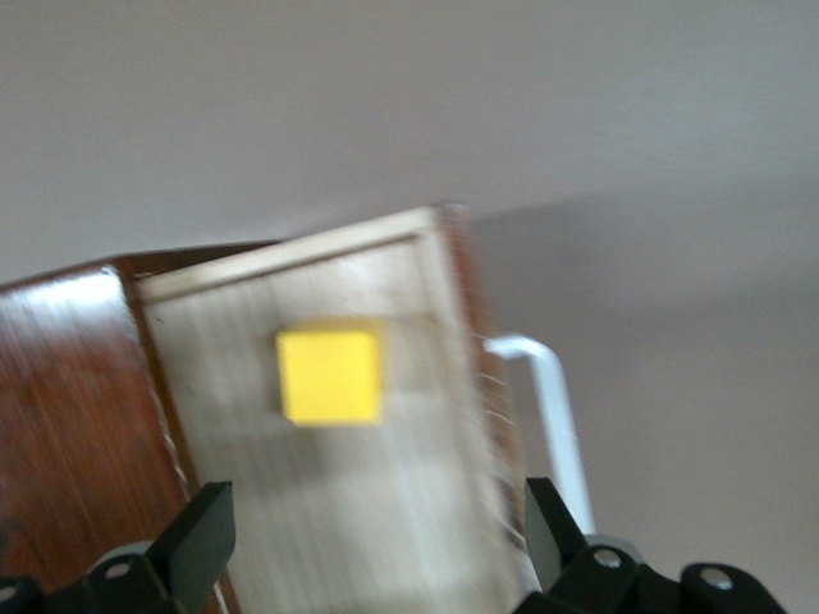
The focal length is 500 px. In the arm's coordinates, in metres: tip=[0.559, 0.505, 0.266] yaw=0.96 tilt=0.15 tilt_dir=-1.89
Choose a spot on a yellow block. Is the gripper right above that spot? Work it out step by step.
Yellow block: pixel (330, 374)
Where the gripper would land: (420, 386)
Offset right in the picture ≈ -0.034 m
Offset up in the picture ≈ 0.021 m
Picture right, in the arm's axes = (cos(yaw), sin(yaw)) = (cos(0.96), sin(0.96)) = (0.574, 0.819)
Picture up, in the arm's axes = (-sin(yaw), cos(yaw)) = (-0.819, 0.574)
Move = offset right × picture right + offset up × picture up = -0.034 × (0.574, 0.819) + 0.021 × (-0.819, 0.574) = (-0.037, -0.016) m
Goal = tip + move = (0.559, 0.505) + (-0.037, -0.016) = (0.522, 0.489) m
Length of the move = √((-0.037)² + (-0.016)²) = 0.040 m
Lined up (within 0.02 m)? 0.040 ≥ 0.02, so no
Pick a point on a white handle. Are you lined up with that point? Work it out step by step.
White handle: pixel (553, 409)
Where the gripper would land: (420, 386)
Offset right in the picture ≈ 0.074 m
Offset up in the picture ≈ -0.019 m
Picture right, in the arm's axes = (cos(yaw), sin(yaw)) = (cos(0.96), sin(0.96)) = (0.574, 0.819)
Picture up, in the arm's axes = (-sin(yaw), cos(yaw)) = (-0.819, 0.574)
Move = offset right × picture right + offset up × picture up = 0.074 × (0.574, 0.819) + (-0.019) × (-0.819, 0.574) = (0.058, 0.050) m
Goal = tip + move = (0.559, 0.505) + (0.058, 0.050) = (0.617, 0.555) m
Length of the move = √(0.058² + 0.050²) = 0.077 m
Lined up (within 0.02 m)? 0.077 ≥ 0.02, so no
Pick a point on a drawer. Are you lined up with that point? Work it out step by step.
Drawer: pixel (257, 486)
Where the gripper would land: (420, 386)
Offset right in the picture ≈ -0.090 m
Offset up in the picture ≈ -0.056 m
Picture right, in the arm's axes = (cos(yaw), sin(yaw)) = (cos(0.96), sin(0.96)) = (0.574, 0.819)
Picture up, in the arm's axes = (-sin(yaw), cos(yaw)) = (-0.819, 0.574)
Move = offset right × picture right + offset up × picture up = -0.090 × (0.574, 0.819) + (-0.056) × (-0.819, 0.574) = (-0.006, -0.106) m
Goal = tip + move = (0.559, 0.505) + (-0.006, -0.106) = (0.553, 0.399) m
Length of the move = √((-0.006)² + (-0.106)²) = 0.106 m
Lined up (within 0.02 m)? 0.106 ≥ 0.02, so no
